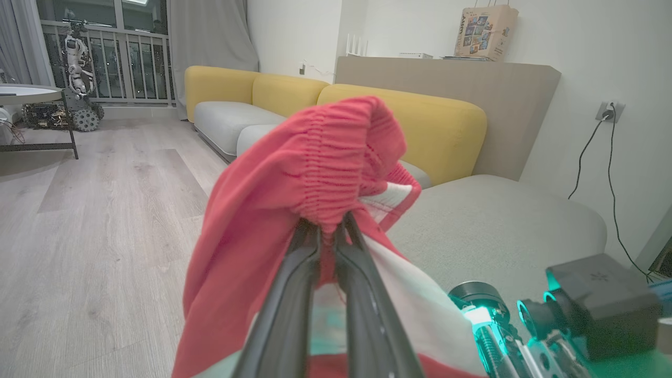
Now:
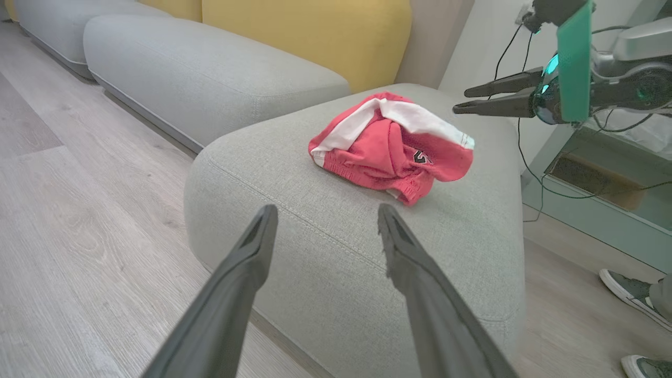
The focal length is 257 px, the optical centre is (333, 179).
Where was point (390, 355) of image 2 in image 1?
out of view
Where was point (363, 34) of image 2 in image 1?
[440, 138]
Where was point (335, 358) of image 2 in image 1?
out of view
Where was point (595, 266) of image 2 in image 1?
out of view
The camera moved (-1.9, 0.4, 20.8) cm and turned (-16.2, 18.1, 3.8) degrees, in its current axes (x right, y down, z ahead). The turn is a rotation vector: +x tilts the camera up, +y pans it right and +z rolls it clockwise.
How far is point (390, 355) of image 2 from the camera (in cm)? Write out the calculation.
Same point in image 1: out of view, so can't triangulate
Depth by eye ≈ 30.9 cm
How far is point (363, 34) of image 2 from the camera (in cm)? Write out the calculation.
Same point in image 1: (440, 138)
Lens distortion: small
With the camera's turn undone = (440, 138) rotated by (16.2, -18.1, -3.8) degrees = (353, 59)
Disparity in y = 59 - 34 = 25 px
Pixels from centre = 59 - 179 = -120 px
Depth = (focal length * move down - pixels from centre * move ahead) / disparity = (257 * 0.4 - (-120) * 20.8) / 25 = (102.8 - (-2496)) / 25 = 2598.8 / 25 = 104.0 cm
